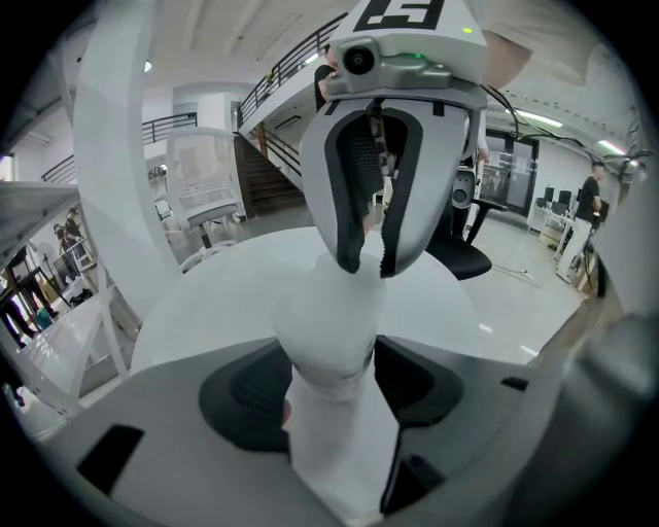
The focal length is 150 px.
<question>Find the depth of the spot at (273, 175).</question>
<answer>325.5 cm</answer>
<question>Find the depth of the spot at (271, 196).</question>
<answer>287.2 cm</answer>
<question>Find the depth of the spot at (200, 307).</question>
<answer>20.5 cm</answer>
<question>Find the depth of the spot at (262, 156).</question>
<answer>349.9 cm</answer>
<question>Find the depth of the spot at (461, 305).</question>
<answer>16.5 cm</answer>
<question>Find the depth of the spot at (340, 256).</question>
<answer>9.5 cm</answer>
